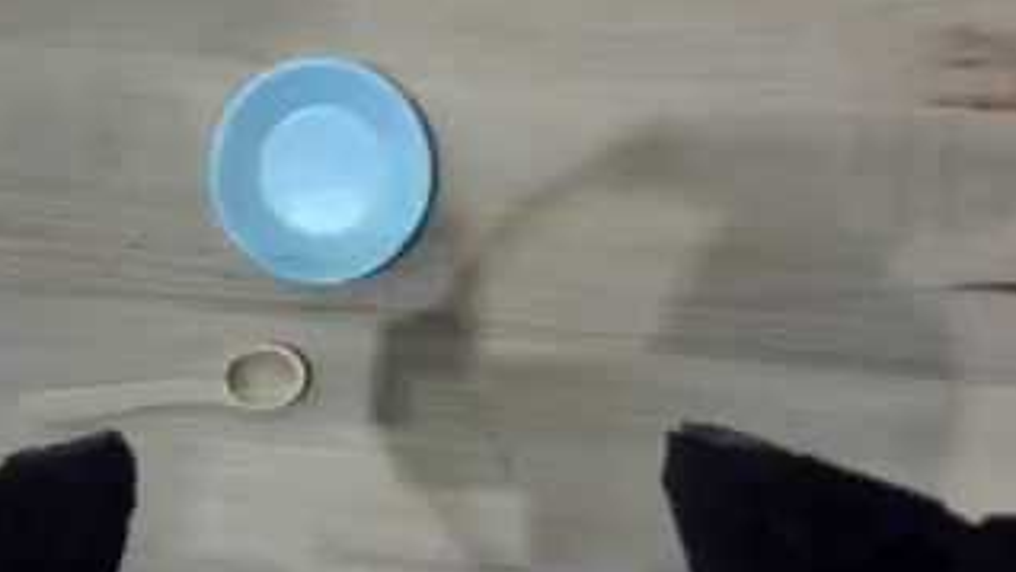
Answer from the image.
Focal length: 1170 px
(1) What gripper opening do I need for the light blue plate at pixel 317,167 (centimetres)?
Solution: Around 8.1 cm.
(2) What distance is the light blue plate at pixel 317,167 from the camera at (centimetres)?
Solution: Around 41.6 cm.
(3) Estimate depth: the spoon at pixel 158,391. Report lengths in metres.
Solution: Around 0.437 m.
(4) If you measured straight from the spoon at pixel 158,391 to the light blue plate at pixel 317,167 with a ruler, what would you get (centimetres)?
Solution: Around 10.3 cm.
